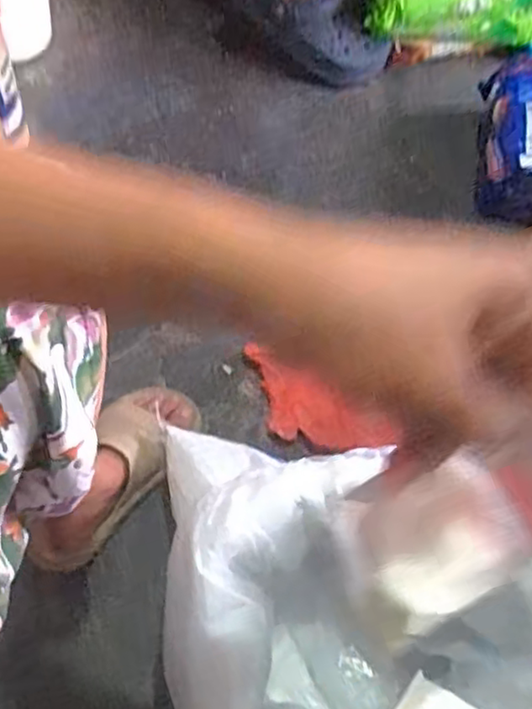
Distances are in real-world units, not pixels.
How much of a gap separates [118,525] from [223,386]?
21.3 cm

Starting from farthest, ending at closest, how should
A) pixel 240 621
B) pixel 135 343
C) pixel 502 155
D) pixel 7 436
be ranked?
pixel 502 155 > pixel 135 343 > pixel 240 621 > pixel 7 436

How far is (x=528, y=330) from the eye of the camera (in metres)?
0.206

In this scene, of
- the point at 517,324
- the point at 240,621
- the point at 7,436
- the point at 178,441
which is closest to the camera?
the point at 517,324

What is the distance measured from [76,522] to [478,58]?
0.908m

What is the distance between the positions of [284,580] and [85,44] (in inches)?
40.84

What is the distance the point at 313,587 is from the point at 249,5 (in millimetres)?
836

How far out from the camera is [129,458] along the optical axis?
0.686 meters

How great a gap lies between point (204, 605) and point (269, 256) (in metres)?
0.353

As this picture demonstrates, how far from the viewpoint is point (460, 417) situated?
0.199m

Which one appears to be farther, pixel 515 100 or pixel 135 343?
pixel 515 100

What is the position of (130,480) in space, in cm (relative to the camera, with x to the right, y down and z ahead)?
(-14.7, 13.7, 70.5)

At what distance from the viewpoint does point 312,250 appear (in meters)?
0.203

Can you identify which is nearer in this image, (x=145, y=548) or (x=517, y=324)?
(x=517, y=324)

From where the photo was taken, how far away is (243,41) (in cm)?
107.7

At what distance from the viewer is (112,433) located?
2.270 ft

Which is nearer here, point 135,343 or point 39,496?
point 39,496

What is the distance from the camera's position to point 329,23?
3.368ft

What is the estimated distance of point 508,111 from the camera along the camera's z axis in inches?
37.96

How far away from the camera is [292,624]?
0.674 metres

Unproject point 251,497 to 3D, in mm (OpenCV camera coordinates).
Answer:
(-12, 115, 524)

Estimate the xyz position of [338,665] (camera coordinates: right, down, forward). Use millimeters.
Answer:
(72, 314, 652)

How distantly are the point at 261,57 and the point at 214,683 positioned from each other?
89.9cm
